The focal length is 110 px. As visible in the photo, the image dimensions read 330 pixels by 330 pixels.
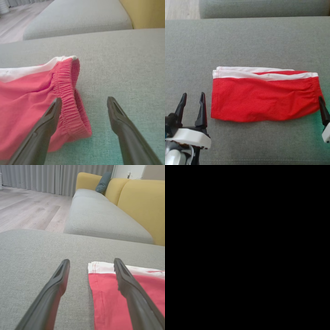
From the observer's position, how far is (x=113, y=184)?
6.090 ft

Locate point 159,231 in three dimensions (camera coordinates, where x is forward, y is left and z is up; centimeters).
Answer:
(68.0, -49.6, 10.0)

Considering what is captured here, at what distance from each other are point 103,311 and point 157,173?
1.69 metres

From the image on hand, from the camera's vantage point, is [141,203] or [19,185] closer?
[141,203]

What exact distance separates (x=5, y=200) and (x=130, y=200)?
2106 mm

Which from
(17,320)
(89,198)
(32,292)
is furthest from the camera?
(89,198)

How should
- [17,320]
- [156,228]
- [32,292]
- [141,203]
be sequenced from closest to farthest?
[17,320], [32,292], [156,228], [141,203]

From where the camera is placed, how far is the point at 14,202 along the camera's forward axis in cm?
207.8

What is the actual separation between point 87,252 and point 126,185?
1.35m

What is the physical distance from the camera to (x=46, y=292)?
2.74 inches

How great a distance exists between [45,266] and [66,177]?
3.69 m

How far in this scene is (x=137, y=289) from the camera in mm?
68

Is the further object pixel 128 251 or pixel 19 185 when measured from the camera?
pixel 19 185

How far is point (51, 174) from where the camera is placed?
10.667ft

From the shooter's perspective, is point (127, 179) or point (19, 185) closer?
point (127, 179)

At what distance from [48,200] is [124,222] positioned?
229.3 cm

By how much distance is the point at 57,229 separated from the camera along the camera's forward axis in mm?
1336

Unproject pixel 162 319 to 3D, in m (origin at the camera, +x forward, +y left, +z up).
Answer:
(0.049, -0.039, -0.036)

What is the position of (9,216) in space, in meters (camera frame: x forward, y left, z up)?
(1.471, 0.913, 0.387)

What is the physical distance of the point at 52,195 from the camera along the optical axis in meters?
3.14

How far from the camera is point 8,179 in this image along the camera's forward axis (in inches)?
129.71

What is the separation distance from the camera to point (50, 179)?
3315 millimetres

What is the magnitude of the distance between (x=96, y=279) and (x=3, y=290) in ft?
0.57
